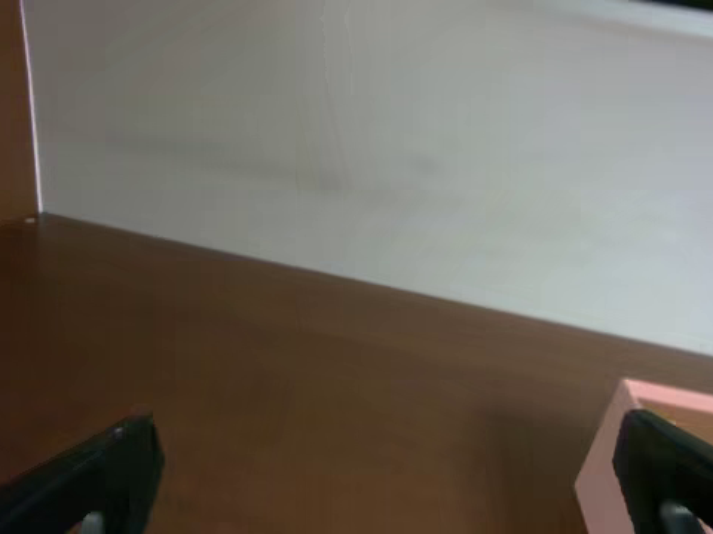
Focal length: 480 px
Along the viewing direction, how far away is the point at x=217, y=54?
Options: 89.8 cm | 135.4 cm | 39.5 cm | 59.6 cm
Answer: 59.6 cm
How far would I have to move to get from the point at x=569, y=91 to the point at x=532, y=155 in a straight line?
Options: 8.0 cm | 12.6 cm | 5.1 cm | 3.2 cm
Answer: 8.0 cm
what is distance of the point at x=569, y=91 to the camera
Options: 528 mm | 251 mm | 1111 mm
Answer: 528 mm
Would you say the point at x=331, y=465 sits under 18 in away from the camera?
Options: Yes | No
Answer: Yes
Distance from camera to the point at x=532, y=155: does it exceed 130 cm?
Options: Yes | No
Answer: No
